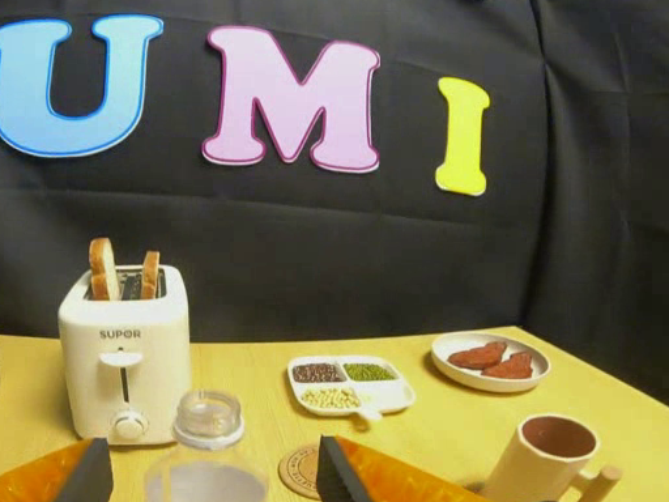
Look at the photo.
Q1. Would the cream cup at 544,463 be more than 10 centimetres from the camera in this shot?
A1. Yes.

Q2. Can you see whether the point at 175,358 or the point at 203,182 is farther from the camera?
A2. The point at 203,182.

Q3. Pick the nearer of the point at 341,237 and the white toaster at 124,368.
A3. The white toaster at 124,368.

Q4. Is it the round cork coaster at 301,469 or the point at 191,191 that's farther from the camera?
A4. The point at 191,191.

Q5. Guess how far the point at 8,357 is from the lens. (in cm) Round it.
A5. 46 centimetres.

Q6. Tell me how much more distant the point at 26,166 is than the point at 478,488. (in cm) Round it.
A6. 20 centimetres.

